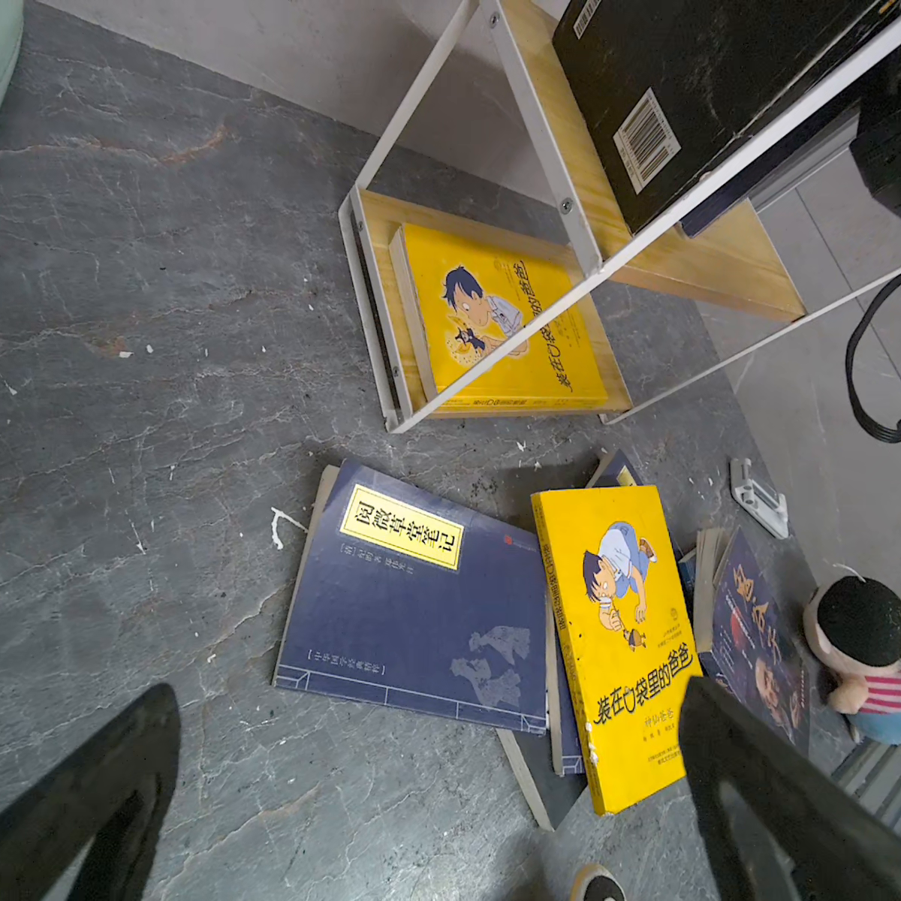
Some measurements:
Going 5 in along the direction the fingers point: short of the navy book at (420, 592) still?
Yep
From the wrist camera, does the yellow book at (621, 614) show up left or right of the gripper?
right
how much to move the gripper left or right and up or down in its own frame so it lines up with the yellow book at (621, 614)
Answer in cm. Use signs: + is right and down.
(15.7, 22.1)
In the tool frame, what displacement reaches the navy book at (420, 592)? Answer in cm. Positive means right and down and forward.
(-0.5, 15.7, 19.6)
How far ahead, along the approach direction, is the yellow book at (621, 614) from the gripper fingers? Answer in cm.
23.9
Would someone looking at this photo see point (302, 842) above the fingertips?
Nope
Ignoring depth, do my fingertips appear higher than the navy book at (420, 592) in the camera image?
Nope
